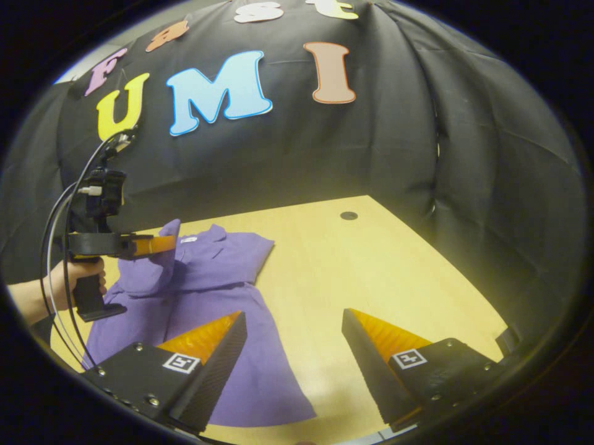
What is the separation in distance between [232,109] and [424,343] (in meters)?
0.689

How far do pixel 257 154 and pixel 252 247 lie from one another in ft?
1.126

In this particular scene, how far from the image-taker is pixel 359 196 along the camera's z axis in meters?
0.685

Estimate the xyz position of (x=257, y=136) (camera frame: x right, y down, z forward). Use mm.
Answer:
(-120, -302, 556)

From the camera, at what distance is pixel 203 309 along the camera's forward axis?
29.1 centimetres

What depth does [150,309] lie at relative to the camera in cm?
27.5

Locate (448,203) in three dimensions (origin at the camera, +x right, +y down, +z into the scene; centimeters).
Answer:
(48.1, -7.2, 49.5)

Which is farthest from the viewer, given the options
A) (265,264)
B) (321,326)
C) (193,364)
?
(265,264)

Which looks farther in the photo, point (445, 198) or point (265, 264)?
point (445, 198)

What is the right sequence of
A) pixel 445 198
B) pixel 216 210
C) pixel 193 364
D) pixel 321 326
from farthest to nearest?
pixel 216 210, pixel 445 198, pixel 321 326, pixel 193 364

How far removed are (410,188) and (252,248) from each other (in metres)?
0.569

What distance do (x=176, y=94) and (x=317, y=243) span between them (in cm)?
71.0

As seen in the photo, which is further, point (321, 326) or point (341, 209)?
point (341, 209)

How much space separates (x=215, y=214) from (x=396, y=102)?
0.774 metres

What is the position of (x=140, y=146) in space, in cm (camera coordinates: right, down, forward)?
(-56.5, -32.4, 50.4)

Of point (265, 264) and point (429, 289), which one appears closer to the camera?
point (429, 289)

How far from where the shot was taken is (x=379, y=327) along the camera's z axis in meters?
0.107

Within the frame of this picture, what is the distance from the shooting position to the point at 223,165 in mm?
587

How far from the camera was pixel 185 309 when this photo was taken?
0.942 feet

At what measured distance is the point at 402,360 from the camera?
0.199 ft

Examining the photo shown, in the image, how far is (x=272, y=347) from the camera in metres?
0.229

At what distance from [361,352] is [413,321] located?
0.221m

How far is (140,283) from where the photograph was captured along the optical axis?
0.317 metres
